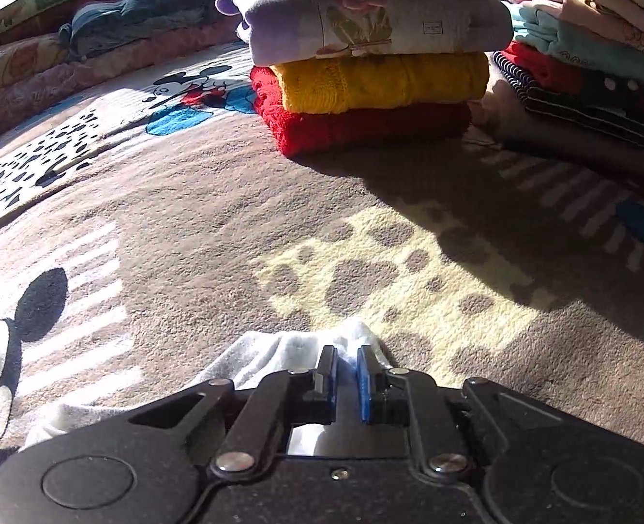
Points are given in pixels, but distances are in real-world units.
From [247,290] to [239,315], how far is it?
1.9cm

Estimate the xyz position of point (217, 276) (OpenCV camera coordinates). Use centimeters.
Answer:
(-6.4, 0.9, 21.6)

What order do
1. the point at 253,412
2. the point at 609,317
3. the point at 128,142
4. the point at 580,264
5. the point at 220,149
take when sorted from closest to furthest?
the point at 253,412 < the point at 609,317 < the point at 580,264 < the point at 220,149 < the point at 128,142

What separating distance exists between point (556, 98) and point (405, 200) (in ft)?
0.708

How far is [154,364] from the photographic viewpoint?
0.565 feet

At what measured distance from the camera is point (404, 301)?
19.8 cm

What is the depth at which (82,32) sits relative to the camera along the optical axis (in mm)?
669

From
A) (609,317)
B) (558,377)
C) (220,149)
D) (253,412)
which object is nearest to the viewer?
(253,412)

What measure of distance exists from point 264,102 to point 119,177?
0.544 feet

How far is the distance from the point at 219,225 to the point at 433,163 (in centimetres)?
18.9

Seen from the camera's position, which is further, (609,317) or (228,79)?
(228,79)

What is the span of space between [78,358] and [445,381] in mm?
206

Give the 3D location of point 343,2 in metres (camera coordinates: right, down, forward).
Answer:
(0.012, -0.177, 0.200)

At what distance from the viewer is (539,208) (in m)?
0.253

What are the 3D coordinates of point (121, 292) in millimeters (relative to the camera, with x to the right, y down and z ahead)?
(-132, 19, 210)

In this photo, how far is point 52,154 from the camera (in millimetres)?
424

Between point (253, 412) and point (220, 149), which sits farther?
point (220, 149)

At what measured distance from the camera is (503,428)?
0.205ft

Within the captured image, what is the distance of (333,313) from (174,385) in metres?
0.093

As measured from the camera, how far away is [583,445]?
50mm

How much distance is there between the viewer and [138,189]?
0.296 meters

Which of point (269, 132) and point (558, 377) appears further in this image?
point (269, 132)

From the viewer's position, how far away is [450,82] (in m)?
0.276
